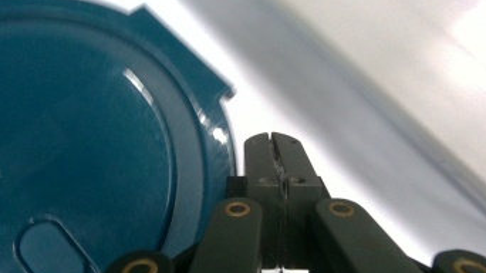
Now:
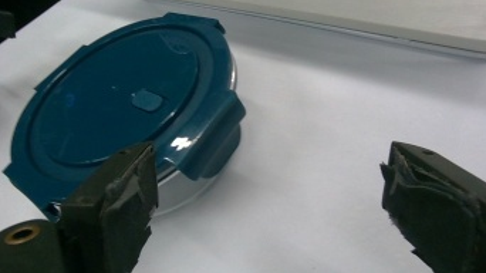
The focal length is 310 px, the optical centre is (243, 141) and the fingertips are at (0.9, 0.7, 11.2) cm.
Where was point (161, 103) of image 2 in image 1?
out of view
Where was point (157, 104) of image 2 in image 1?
out of view
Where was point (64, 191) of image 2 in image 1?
out of view
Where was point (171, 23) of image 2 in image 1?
[143, 40]
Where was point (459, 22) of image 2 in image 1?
out of view
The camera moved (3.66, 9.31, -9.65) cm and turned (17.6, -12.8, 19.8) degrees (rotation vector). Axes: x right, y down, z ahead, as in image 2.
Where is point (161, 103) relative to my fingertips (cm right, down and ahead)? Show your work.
Match in image 1: out of view, so can't triangulate
Depth ≈ 17.0 cm
Right of the camera = (x - centre x) * depth / focal length = (161 - 243) * 17.0 / 310 = -4.5 cm
Down from the camera = (y - centre y) * depth / focal length = (103 - 141) * 17.0 / 310 = -2.1 cm
Offset = (right, down, depth) - fingertips = (-4.5, -2.1, 17.0) - (0.9, 0.7, 11.2) = (-5.4, -2.8, 5.8) cm
Between the fingers? no
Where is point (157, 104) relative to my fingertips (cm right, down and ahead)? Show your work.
Match in image 1: out of view, so can't triangulate
Depth ≈ 17.1 cm
Right of the camera = (x - centre x) * depth / focal length = (157 - 243) * 17.1 / 310 = -4.7 cm
Down from the camera = (y - centre y) * depth / focal length = (104 - 141) * 17.1 / 310 = -2.0 cm
Offset = (right, down, depth) - fingertips = (-4.7, -2.0, 17.1) - (0.9, 0.7, 11.2) = (-5.6, -2.7, 5.9) cm
Between the fingers? no
